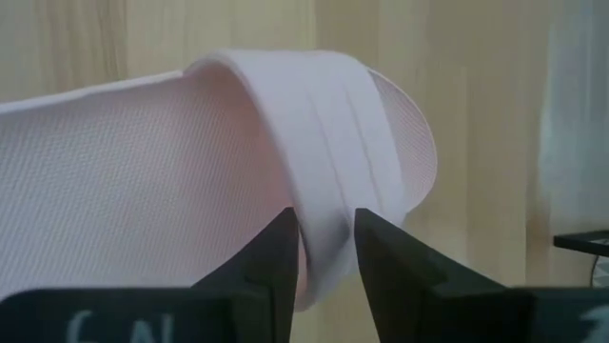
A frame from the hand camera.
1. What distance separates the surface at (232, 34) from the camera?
Somewhere near 150mm.
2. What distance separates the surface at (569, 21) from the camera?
Somewhere near 316mm.
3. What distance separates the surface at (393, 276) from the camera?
Somewhere near 77mm.
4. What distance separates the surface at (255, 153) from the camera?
Somewhere near 153mm.
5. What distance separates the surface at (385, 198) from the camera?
Somewhere near 126mm.
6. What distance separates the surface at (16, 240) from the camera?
Somewhere near 113mm.
